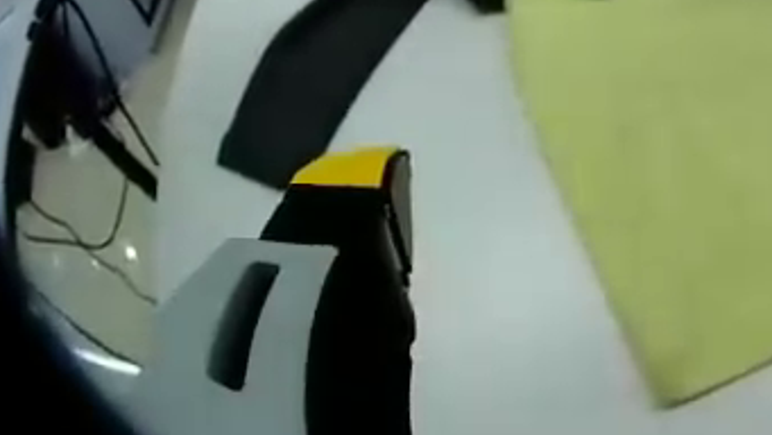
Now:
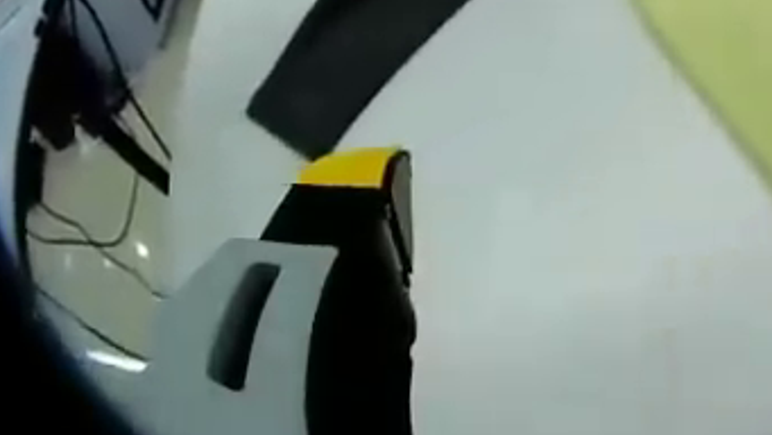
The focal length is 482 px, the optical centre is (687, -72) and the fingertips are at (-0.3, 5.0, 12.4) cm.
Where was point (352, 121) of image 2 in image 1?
[326, 138]
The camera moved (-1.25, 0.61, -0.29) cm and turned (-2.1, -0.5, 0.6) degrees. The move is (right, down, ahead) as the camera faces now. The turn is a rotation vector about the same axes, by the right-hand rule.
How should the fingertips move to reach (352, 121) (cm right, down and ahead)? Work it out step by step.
Same point in image 1: (326, 138)
Lens distortion: too large to triangulate
Estimated depth ≈ 20.6 cm
Right of the camera ≈ -18.9 cm
Down from the camera ≈ 10.8 cm
From the fingertips = (right, down, depth) - fingertips = (-18.9, 10.8, 20.6) - (-0.3, 5.0, 12.4) = (-18.6, 5.8, 8.2) cm
Between the fingers? no
